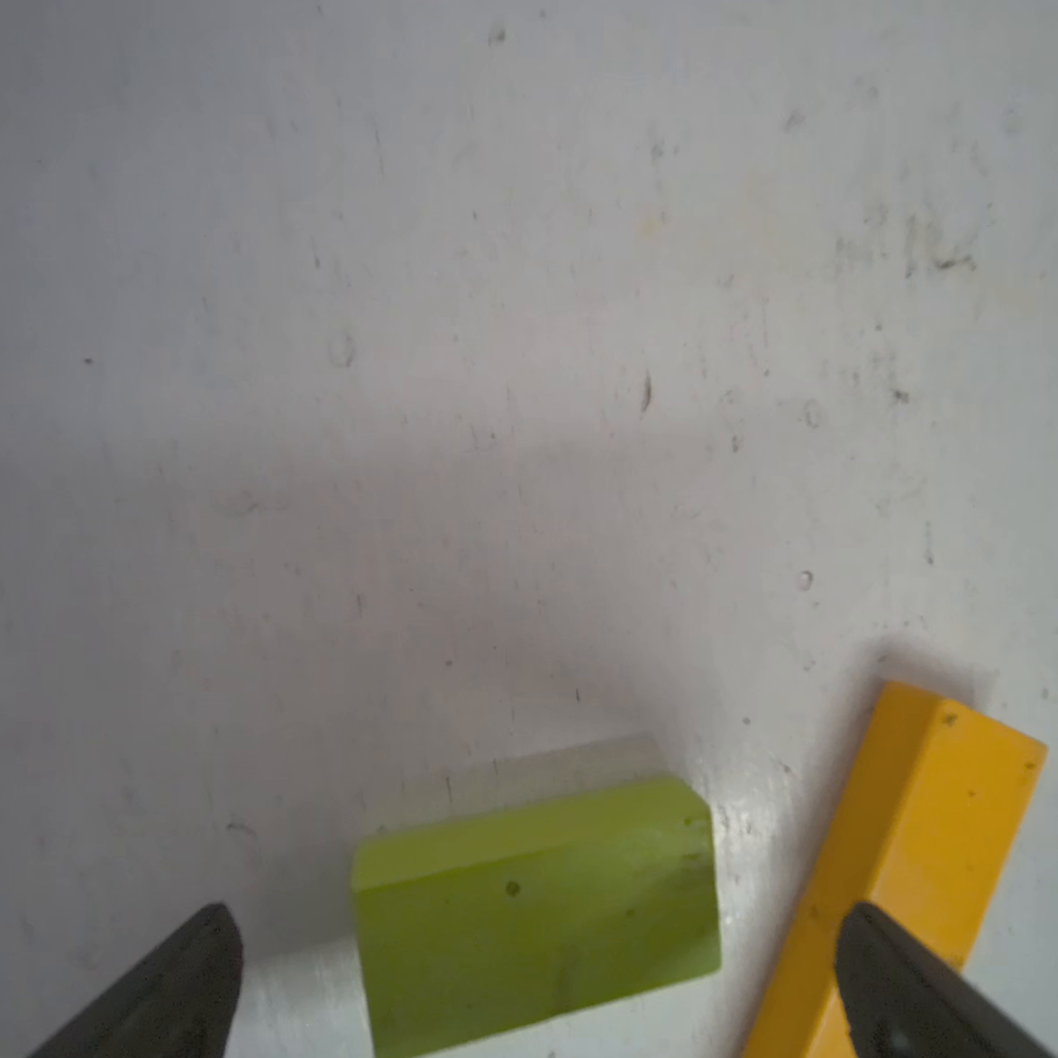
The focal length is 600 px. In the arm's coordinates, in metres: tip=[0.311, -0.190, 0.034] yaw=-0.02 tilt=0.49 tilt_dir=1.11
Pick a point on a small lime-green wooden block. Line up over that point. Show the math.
Small lime-green wooden block: pixel (531, 899)
Going straight down, the gripper lands at: (504, 908)
Gap right in the image ≈ 0.005 m
Gap up in the image ≈ 0.001 m
Image right, in the arm's axes = (cos(yaw), sin(yaw)) = (cos(-0.02), sin(-0.02)) = (1.000, -0.020)
Image up, in the arm's axes = (-sin(yaw), cos(yaw)) = (0.020, 1.000)
Move = gap right × image right + gap up × image up = 0.005 × (1.000, -0.020) + 0.001 × (0.020, 1.000) = (0.005, 0.001) m
Target = tip + move = (0.311, -0.190) + (0.005, 0.001) = (0.316, -0.189) m
Distance to move = √(0.005² + 0.001²) = 0.005 m
Lined up before moving (within 0.02 m)? 0.005 < 0.02, so yes
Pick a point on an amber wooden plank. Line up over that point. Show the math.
Amber wooden plank: pixel (925, 841)
Going straight down, the gripper lands at: (504, 908)
Gap right in the image ≈ 0.082 m
Gap up in the image ≈ 0.002 m
Image right, in the arm's axes = (cos(yaw), sin(yaw)) = (cos(-0.02), sin(-0.02)) = (1.000, -0.020)
Image up, in the arm's axes = (-sin(yaw), cos(yaw)) = (0.020, 1.000)
Move = gap right × image right + gap up × image up = 0.082 × (1.000, -0.020) + 0.002 × (0.020, 1.000) = (0.082, 0.000) m
Target = tip + move = (0.311, -0.190) + (0.082, 0.000) = (0.393, -0.190) m
Distance to move = √(0.082² + 0.000²) = 0.082 m
Lined up before moving (within 0.02 m)? 0.082 ≥ 0.02, so no
